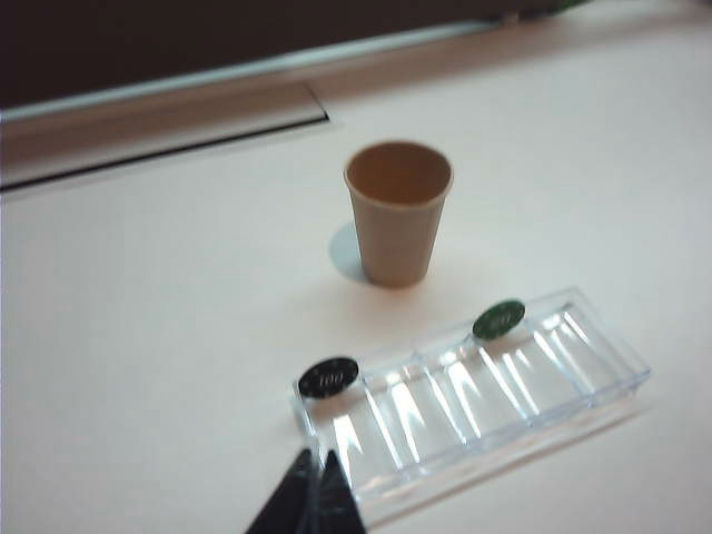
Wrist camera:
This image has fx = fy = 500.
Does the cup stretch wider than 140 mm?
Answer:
no
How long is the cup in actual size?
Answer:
approx. 103 mm
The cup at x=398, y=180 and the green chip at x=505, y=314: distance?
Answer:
approx. 122 mm
